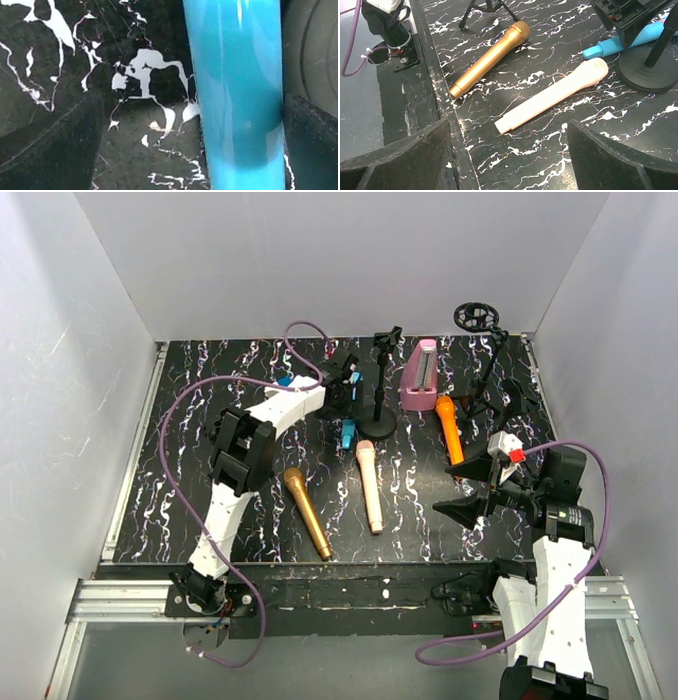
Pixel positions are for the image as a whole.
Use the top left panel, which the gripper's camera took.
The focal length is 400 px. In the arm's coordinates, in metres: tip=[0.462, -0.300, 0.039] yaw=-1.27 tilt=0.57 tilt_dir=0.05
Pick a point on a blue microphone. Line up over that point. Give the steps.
Blue microphone: pixel (226, 10)
Spot straight below the gripper: (192, 101)
Gap right in the picture ≈ 0.009 m
Gap up in the picture ≈ 0.038 m
Picture right, in the arm's axes = (cos(yaw), sin(yaw)) = (cos(-1.27), sin(-1.27)) = (0.296, -0.955)
Picture up, in the arm's axes = (-sin(yaw), cos(yaw)) = (0.955, 0.296)
Move = gap right * picture right + gap up * picture up = 0.009 * (0.296, -0.955) + 0.038 * (0.955, 0.296) = (0.039, 0.003) m
Goal = tip + move = (0.462, -0.300) + (0.039, 0.003) = (0.501, -0.297) m
Length of the move = sqrt(0.039^2 + 0.003^2) = 0.039 m
Lined up to begin with (within 0.02 m)? 0.039 >= 0.02, so no
